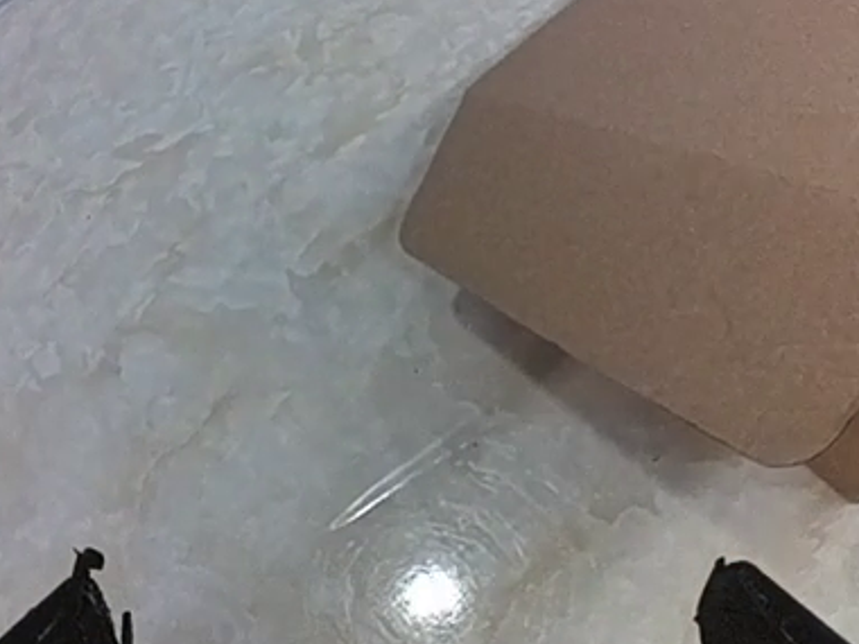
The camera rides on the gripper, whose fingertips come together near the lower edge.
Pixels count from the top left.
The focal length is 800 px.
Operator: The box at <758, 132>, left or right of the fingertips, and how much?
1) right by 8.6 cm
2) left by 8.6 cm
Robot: 1
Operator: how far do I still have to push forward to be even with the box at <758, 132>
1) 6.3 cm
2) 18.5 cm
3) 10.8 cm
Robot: 3
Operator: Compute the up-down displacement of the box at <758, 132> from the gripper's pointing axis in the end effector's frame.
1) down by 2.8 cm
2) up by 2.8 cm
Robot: 2
